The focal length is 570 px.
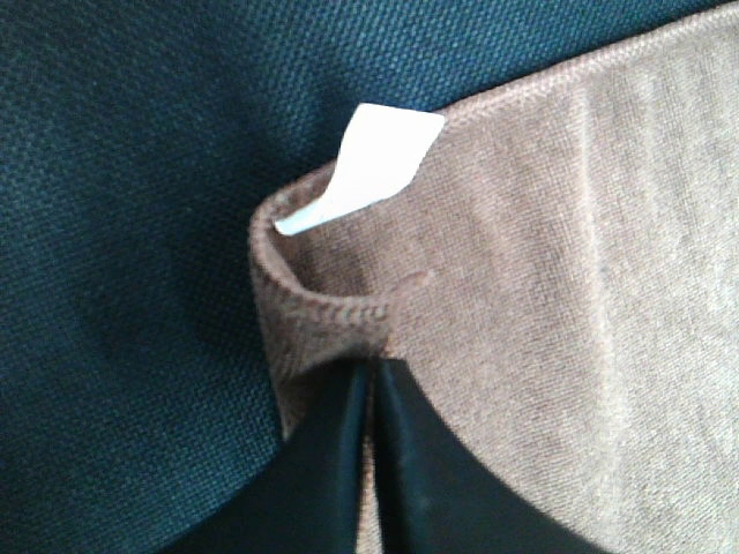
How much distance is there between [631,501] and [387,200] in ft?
0.39

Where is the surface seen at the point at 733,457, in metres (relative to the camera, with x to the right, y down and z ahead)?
(0.117, 0.066, 0.183)

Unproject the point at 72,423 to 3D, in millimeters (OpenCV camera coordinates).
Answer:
(-60, 35, 118)

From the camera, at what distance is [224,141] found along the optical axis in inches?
4.82

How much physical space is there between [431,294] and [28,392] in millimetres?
90

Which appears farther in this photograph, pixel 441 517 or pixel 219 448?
pixel 219 448

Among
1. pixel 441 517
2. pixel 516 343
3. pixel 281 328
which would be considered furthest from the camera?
pixel 516 343

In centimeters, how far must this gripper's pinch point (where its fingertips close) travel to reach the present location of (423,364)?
2.7

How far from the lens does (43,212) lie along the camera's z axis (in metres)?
0.11

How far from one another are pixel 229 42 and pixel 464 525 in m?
0.10

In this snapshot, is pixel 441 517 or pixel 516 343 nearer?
pixel 441 517

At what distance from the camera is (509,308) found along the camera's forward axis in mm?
150

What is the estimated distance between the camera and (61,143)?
112mm

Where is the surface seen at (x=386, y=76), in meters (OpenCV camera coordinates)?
(0.004, -0.041, 0.134)

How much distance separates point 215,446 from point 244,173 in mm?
61

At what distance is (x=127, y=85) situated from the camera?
0.12m

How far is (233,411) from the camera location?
129 millimetres

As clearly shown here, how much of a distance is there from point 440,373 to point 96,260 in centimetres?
8.4

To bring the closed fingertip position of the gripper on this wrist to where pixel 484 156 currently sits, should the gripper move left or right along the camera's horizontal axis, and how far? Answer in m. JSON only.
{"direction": "right", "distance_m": 0.030}

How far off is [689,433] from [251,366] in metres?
0.14

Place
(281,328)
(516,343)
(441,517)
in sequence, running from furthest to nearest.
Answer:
(516,343)
(281,328)
(441,517)

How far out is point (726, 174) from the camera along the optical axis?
17.1 cm

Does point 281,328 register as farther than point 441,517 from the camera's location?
Yes

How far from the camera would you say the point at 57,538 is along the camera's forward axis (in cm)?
11.9

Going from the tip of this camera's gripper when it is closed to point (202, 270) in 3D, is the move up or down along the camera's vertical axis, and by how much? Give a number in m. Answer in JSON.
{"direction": "up", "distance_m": 0.028}

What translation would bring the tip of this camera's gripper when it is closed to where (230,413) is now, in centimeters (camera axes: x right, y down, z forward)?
(-3.1, 0.5, 0.8)

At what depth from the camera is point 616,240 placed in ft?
0.53
